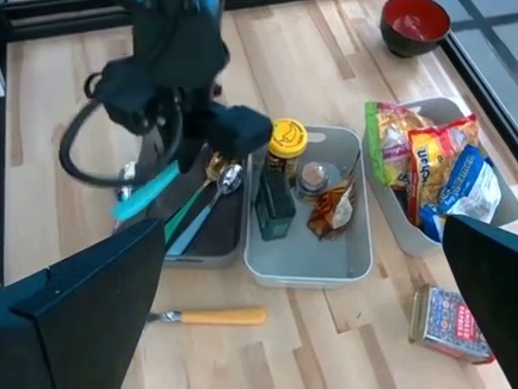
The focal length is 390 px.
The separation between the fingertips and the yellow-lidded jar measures 34.5 cm.
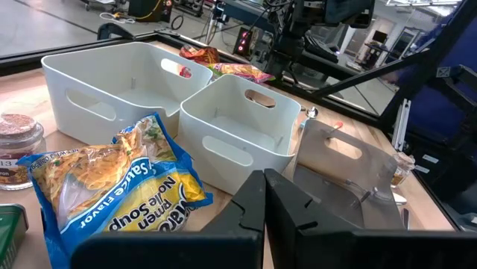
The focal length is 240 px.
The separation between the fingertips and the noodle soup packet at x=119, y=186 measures 12.0 cm.
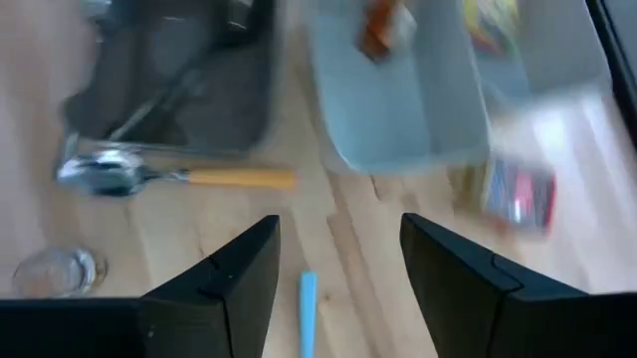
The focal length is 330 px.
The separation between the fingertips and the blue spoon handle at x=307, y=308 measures 21.1 cm.
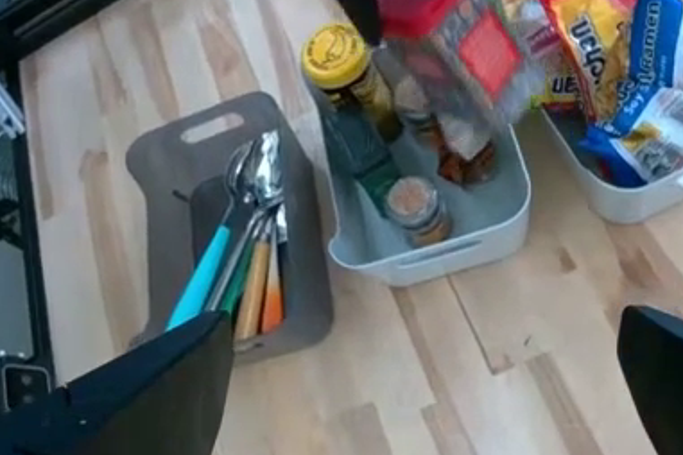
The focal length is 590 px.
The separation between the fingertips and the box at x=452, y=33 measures 21.7 cm.
